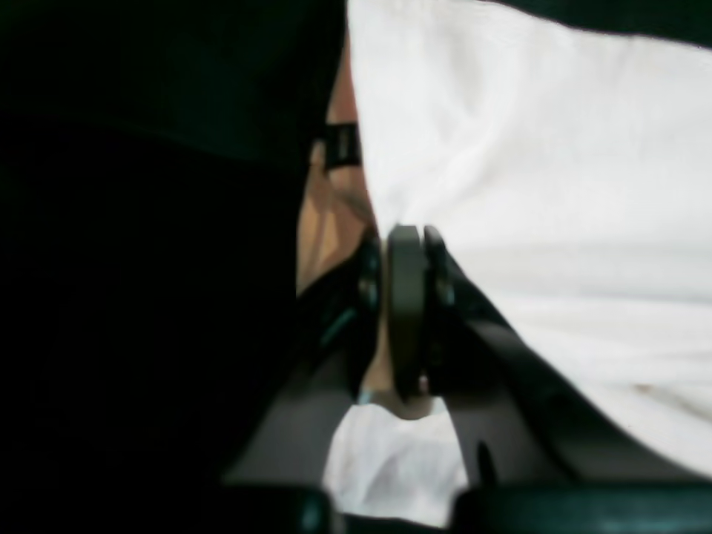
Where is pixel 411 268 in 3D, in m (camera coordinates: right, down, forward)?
(0.014, 0.000, 0.098)

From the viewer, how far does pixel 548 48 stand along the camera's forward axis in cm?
13.2

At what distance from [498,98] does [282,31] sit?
81mm

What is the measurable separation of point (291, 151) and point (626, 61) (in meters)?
0.121

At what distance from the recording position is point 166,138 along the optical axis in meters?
0.153

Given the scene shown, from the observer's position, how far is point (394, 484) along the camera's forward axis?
0.147 metres

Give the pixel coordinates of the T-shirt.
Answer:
(620, 222)

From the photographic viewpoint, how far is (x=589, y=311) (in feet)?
0.454

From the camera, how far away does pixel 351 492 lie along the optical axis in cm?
14.9

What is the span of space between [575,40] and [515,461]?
0.462 feet

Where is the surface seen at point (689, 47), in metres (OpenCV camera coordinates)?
(0.114, -0.076, 0.126)

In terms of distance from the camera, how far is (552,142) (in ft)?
0.431

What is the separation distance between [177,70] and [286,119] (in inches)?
1.64

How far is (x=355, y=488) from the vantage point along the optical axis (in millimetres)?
149

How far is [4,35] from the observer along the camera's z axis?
153mm
